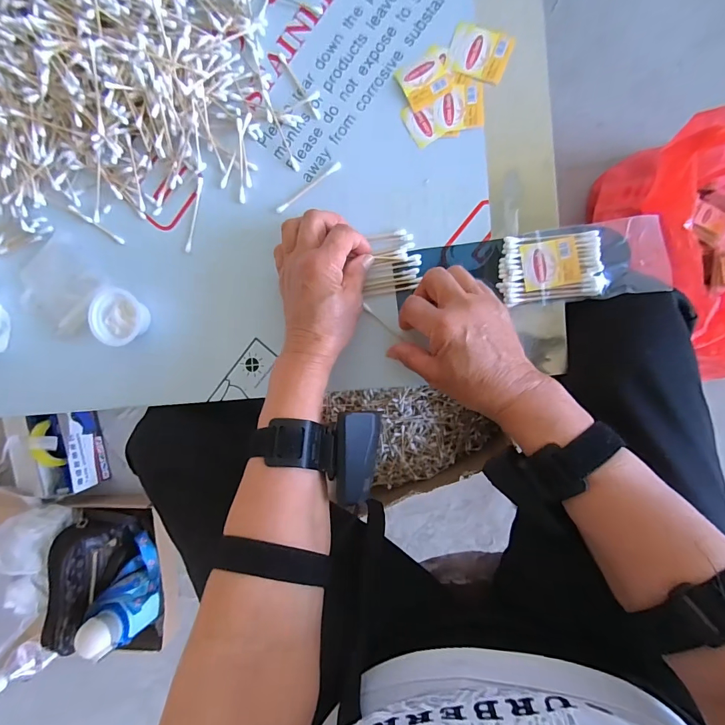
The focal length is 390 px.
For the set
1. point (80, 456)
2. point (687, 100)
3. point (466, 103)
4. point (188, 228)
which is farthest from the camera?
point (80, 456)

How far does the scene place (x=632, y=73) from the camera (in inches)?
29.03

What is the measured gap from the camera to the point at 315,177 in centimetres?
37.3

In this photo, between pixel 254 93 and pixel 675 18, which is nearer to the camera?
pixel 254 93

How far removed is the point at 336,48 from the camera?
364 millimetres

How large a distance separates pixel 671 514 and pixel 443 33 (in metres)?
0.414

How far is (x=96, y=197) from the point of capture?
40.2cm

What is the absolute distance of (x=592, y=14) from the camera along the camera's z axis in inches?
28.99

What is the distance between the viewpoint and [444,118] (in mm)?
353

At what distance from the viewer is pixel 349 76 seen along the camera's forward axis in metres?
0.364

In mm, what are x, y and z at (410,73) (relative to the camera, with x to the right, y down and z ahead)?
(43, -258, 352)

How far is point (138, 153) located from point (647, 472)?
0.510 metres

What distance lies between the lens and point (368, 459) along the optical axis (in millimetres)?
303

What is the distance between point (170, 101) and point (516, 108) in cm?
30.7

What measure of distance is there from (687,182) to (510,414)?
1.459 feet

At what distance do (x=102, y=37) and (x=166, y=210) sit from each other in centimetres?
15.0

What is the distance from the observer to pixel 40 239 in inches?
16.20

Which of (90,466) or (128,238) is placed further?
(90,466)

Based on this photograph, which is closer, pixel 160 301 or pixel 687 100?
pixel 160 301

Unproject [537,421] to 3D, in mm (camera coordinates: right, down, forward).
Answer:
(122, 41, 275)

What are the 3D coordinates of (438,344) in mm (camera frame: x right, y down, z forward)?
(57, -13, 297)

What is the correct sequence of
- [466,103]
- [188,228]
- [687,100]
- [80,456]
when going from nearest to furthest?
[466,103]
[188,228]
[687,100]
[80,456]

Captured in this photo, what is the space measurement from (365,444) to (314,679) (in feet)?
0.503
